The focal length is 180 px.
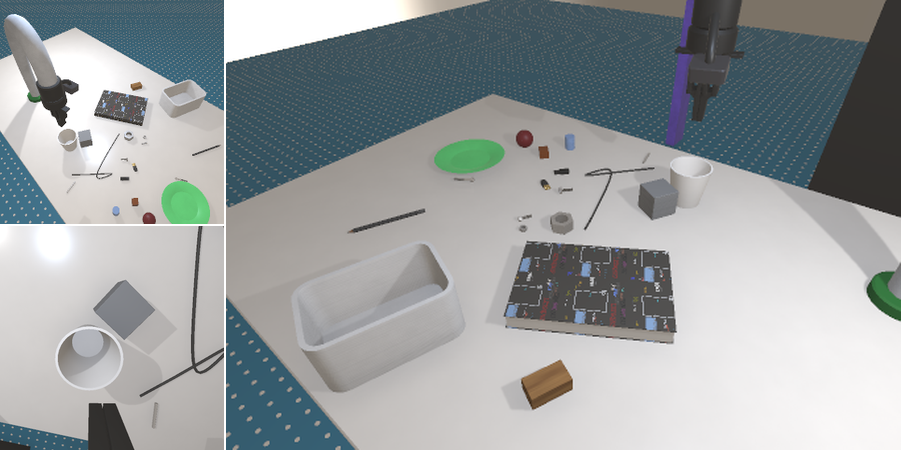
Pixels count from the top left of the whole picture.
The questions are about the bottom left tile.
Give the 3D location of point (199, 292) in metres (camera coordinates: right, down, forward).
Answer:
(0.122, -0.065, 0.283)

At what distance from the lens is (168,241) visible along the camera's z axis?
0.257 metres

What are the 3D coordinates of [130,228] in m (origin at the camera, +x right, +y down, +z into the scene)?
(0.022, -0.147, 0.245)

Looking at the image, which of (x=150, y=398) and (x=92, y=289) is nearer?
(x=92, y=289)

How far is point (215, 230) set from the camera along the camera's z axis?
264mm

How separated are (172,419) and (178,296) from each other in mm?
209

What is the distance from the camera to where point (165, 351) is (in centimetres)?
29.8

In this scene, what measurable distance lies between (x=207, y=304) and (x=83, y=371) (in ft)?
0.676

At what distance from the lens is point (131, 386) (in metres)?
0.306

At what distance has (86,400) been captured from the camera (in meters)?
0.300

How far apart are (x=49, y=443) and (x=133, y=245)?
1.224 meters

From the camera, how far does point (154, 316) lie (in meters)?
0.281

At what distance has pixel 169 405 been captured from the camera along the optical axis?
1.066 feet

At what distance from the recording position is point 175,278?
272 mm

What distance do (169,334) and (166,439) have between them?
0.642 feet
